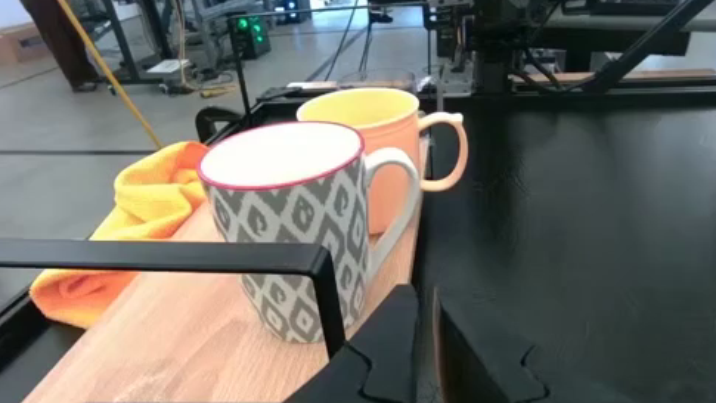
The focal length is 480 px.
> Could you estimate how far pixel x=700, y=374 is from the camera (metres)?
approximately 0.249 metres
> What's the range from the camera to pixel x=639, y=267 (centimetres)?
approximately 32.7 centimetres
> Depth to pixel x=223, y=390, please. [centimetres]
approximately 23.8 centimetres
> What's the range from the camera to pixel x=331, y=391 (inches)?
approximately 2.3 inches
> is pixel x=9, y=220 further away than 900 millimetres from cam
yes
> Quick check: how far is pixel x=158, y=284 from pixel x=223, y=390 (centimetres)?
approximately 11.1 centimetres
